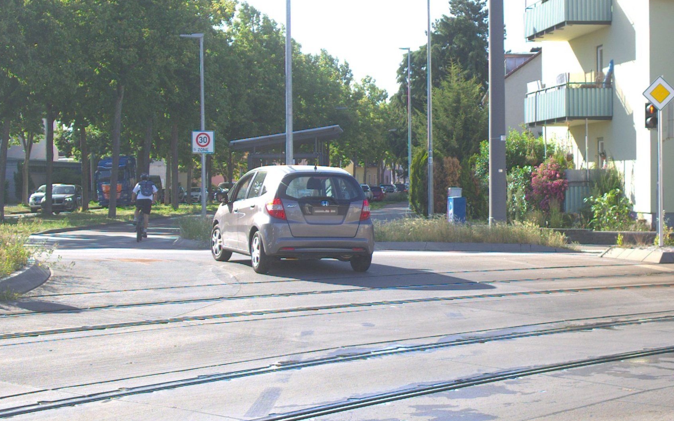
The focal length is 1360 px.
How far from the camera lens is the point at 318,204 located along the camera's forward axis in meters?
18.5

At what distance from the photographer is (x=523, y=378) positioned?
399 inches

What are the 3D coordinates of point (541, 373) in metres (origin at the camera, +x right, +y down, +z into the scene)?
(1.53, 1.21, 10.19)

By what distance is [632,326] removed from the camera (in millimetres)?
13123

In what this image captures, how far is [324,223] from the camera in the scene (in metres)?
18.4

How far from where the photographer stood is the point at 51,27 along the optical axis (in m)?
47.6

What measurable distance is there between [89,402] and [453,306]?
6816mm

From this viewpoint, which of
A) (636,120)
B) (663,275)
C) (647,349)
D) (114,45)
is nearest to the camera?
(647,349)

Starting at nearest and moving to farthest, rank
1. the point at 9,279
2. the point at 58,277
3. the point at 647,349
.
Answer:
the point at 647,349 → the point at 9,279 → the point at 58,277

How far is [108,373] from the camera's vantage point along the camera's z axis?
1015 cm

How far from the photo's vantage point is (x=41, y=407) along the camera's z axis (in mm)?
8880

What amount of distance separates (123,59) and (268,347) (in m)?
43.0

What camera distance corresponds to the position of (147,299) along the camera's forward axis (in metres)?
15.6

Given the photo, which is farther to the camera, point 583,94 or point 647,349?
point 583,94

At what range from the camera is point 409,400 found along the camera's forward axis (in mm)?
9163

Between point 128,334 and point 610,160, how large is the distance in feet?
99.9

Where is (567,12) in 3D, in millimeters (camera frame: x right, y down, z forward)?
(6818, -5804, 40163)

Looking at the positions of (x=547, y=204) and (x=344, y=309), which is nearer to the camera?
(x=344, y=309)

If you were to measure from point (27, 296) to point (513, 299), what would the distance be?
5653mm

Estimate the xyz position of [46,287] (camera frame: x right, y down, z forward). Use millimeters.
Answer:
(-3561, 934, 16637)

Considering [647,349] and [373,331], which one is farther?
[373,331]

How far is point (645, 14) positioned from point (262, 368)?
29166mm

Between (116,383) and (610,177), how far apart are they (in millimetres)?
31052
